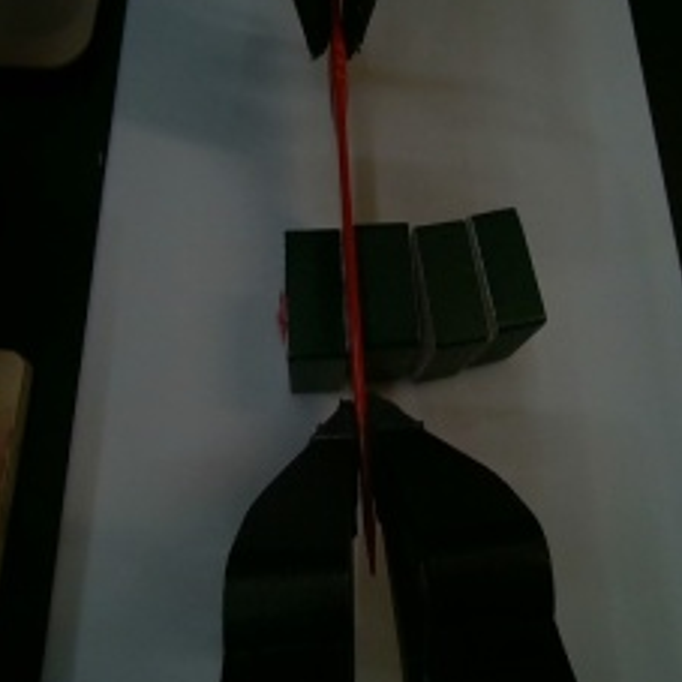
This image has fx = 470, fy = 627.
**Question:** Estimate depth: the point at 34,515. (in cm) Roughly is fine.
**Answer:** 16 cm.

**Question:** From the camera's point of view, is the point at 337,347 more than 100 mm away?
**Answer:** Yes.

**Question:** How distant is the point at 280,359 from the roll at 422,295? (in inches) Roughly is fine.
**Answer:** 2 in.

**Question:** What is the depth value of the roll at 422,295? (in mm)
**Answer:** 160 mm.

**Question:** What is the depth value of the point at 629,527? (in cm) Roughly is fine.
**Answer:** 18 cm.

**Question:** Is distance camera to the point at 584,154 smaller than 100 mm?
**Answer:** No.

